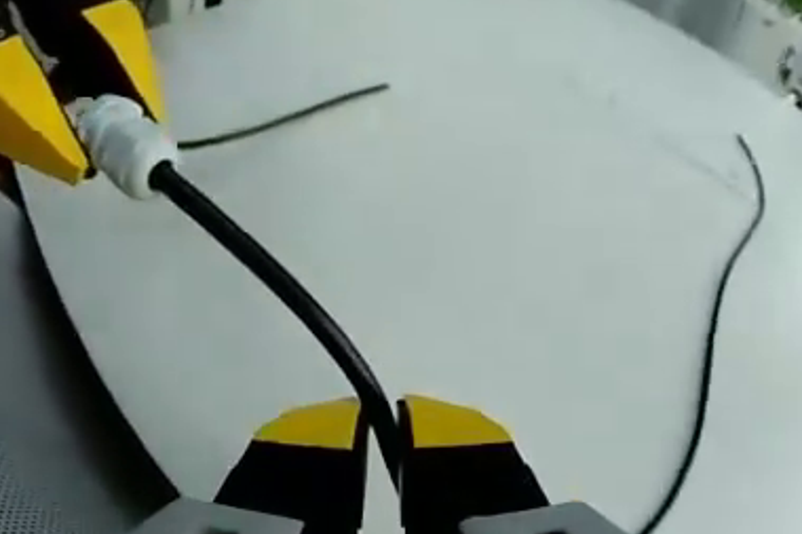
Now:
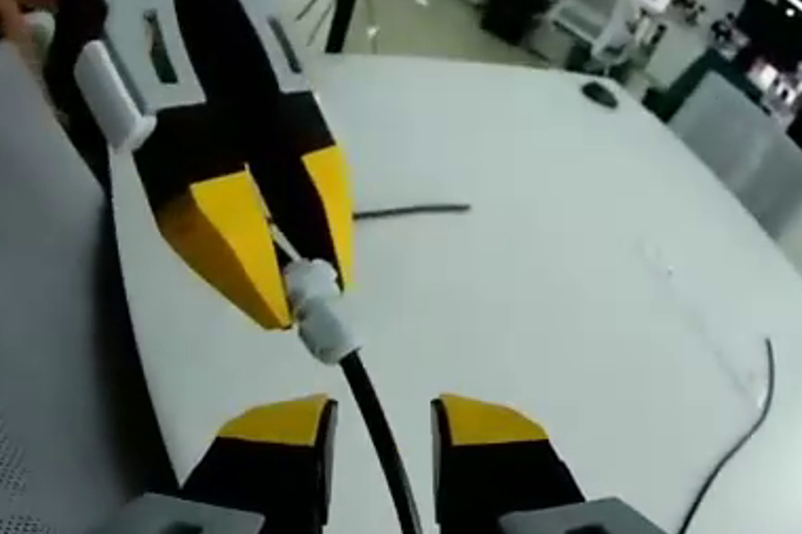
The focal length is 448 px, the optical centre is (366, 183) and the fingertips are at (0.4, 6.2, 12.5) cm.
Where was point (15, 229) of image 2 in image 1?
out of view
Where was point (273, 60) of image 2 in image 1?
out of view
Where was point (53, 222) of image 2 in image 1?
out of view
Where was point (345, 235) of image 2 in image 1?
[151, 78]
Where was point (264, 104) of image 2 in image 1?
out of view
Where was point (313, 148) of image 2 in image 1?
[94, 4]
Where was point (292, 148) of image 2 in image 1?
[72, 10]
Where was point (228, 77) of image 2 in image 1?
out of view
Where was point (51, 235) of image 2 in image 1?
out of view
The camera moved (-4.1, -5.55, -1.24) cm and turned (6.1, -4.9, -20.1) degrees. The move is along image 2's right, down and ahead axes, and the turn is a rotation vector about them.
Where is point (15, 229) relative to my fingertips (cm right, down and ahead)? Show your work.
In image 1: out of view, so can't triangulate
Depth ≈ 21.4 cm
Right of the camera ≈ -21.8 cm
Down from the camera ≈ 2.8 cm
From the fingertips = (right, down, depth) - fingertips = (-21.8, 2.8, 21.4) - (0.4, 6.2, 12.5) = (-22.2, -3.4, 8.9) cm
Between the fingers? no
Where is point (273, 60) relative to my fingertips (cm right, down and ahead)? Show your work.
In image 1: out of view, so can't triangulate
Depth ≈ 14.5 cm
Right of the camera ≈ -3.2 cm
Down from the camera ≈ -4.2 cm
From the fingertips = (right, down, depth) - fingertips = (-3.2, -4.2, 14.5) - (0.4, 6.2, 12.5) = (-3.6, -10.4, 2.0) cm
Between the fingers? no
